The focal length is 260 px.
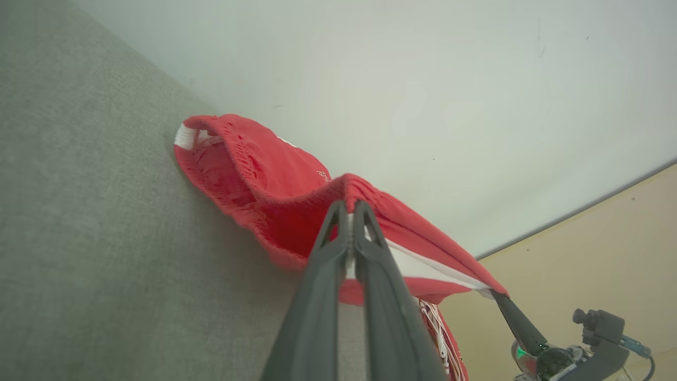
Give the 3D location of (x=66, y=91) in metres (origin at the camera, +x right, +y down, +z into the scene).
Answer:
(-0.177, -0.071, 0.156)

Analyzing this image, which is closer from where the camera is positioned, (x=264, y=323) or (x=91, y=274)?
(x=91, y=274)

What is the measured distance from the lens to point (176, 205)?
0.606ft

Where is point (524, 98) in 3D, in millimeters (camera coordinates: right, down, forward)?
(328, -181, 443)

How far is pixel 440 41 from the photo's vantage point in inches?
13.93

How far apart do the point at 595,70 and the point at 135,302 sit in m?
0.680

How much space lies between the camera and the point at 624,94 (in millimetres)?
468

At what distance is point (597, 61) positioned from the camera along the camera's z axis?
0.408m

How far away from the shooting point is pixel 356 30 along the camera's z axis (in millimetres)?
331

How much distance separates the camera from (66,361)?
9.5 cm

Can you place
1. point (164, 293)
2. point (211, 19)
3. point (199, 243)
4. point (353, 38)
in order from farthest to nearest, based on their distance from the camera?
point (353, 38), point (211, 19), point (199, 243), point (164, 293)

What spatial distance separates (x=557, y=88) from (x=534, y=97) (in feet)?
0.133

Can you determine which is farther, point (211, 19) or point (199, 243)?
point (211, 19)

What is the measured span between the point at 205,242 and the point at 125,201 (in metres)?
0.057

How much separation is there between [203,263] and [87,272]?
6.6cm

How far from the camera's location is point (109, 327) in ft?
0.371

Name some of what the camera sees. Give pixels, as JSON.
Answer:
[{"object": "garment", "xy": [254, 180]}]

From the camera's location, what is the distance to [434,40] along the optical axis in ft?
1.155
